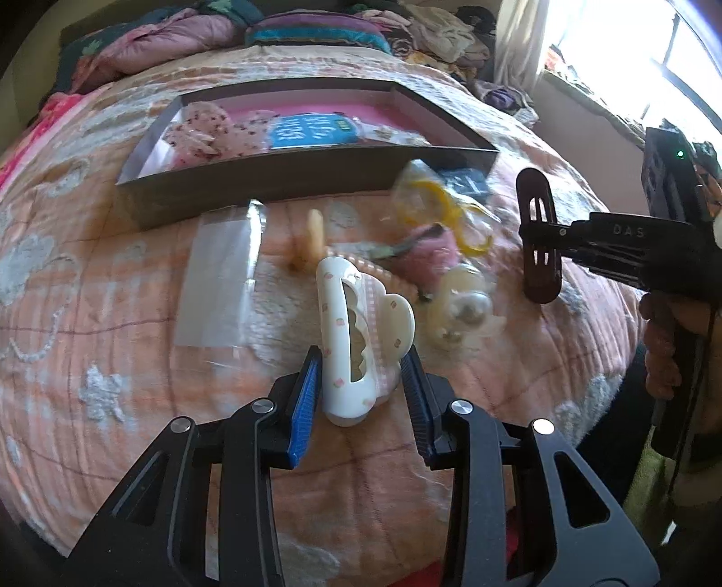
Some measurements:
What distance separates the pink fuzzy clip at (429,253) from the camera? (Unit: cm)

Its depth is about 14 cm.

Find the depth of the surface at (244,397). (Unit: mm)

Roughly 109 mm from the viewpoint.

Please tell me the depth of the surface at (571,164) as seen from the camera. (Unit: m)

Estimated at 1.19 m.

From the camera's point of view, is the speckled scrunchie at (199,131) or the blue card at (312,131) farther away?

The blue card sits farther back.

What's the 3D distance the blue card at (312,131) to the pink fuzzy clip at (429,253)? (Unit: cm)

I'd say 18 cm.

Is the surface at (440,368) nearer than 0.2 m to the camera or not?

yes

